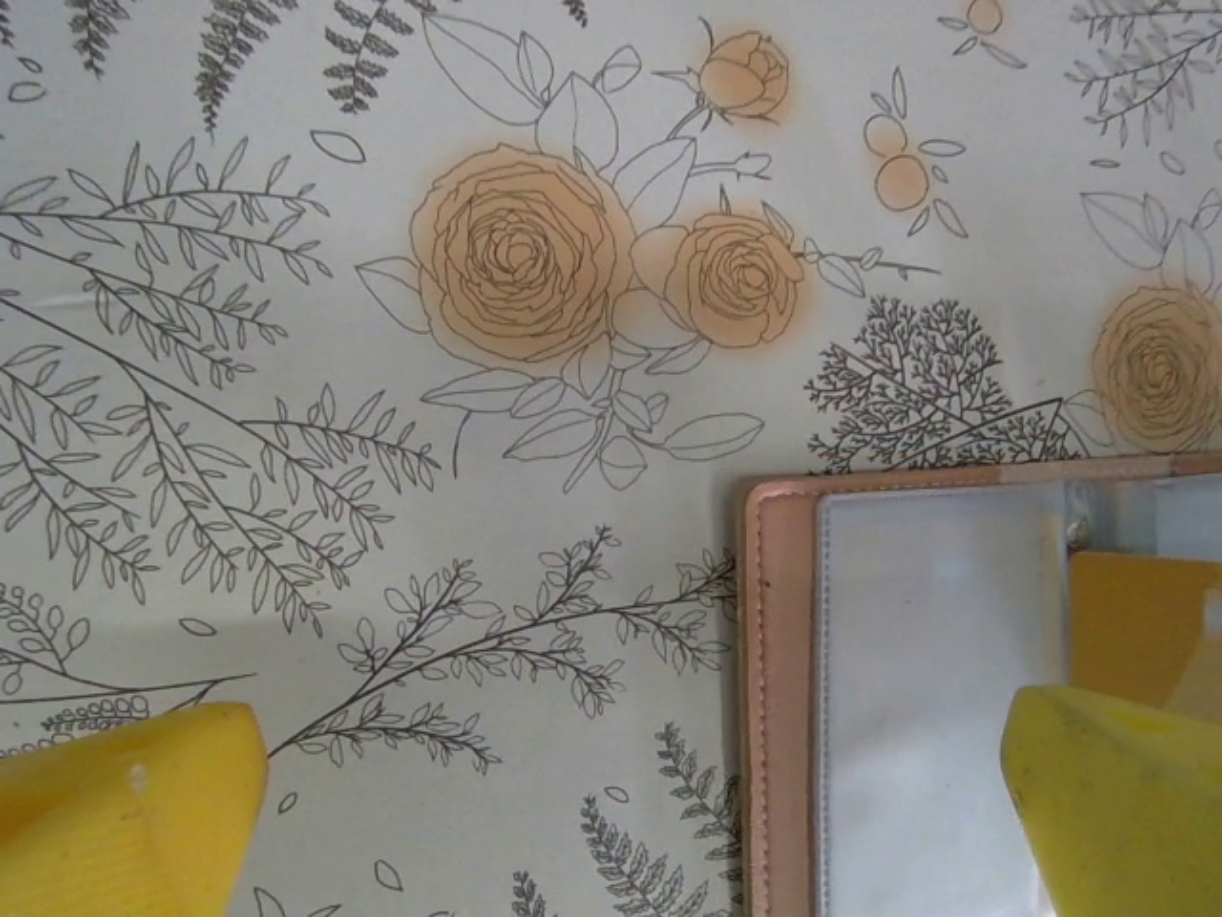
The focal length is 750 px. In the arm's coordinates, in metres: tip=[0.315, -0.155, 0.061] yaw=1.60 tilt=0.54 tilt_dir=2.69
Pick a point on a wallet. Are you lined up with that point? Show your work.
Wallet: at (905, 602)
Where the gripper would land: (564, 652)
Error right in the image ~ 0.069 m
Error up in the image ~ 0.006 m
Image right, in the arm's axes = (cos(yaw), sin(yaw)) = (cos(1.60), sin(1.60)) = (-0.029, 1.000)
Image up, in the arm's axes = (-sin(yaw), cos(yaw)) = (-1.000, -0.029)
Move = error right * image right + error up * image up = 0.069 * (-0.029, 1.000) + 0.006 * (-1.000, -0.029) = (-0.008, 0.069) m
Target = tip + move = (0.315, -0.155) + (-0.008, 0.069) = (0.307, -0.086) m
Length of the move = sqrt((-0.008)**2 + 0.069**2) = 0.069 m
Lined up (within 0.02 m)? 0.069 >= 0.02, so no
